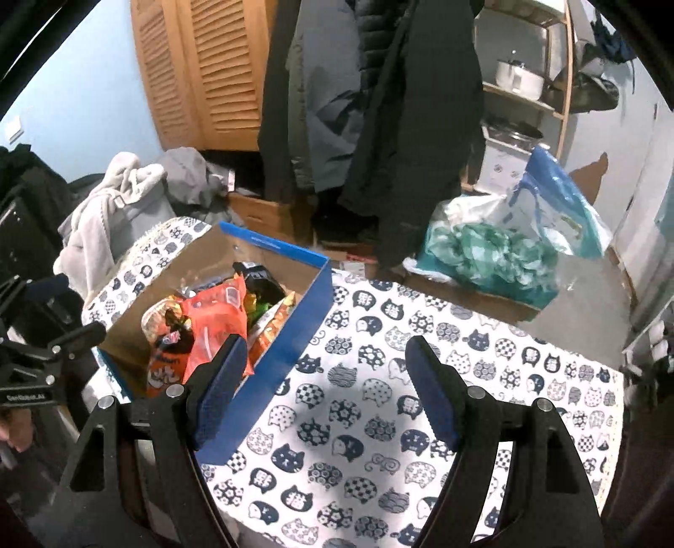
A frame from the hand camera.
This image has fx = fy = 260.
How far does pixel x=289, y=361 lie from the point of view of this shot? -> approx. 334 millimetres
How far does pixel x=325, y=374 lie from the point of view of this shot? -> approx. 337 millimetres
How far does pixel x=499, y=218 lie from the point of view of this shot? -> approx. 530 millimetres
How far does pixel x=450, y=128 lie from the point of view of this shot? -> approx. 375 millimetres
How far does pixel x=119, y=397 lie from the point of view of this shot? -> approx. 304 millimetres
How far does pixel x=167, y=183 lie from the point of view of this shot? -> approx. 750 millimetres
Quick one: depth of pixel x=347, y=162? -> approx. 622 millimetres
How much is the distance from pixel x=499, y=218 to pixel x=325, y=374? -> approx. 546 millimetres
